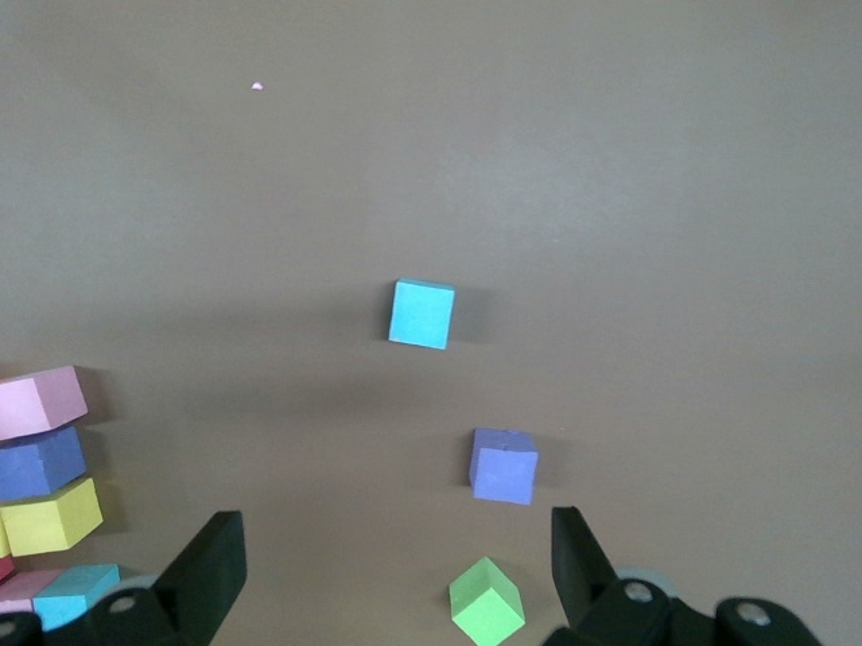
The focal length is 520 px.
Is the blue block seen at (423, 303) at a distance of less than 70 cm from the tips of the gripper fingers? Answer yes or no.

Yes.

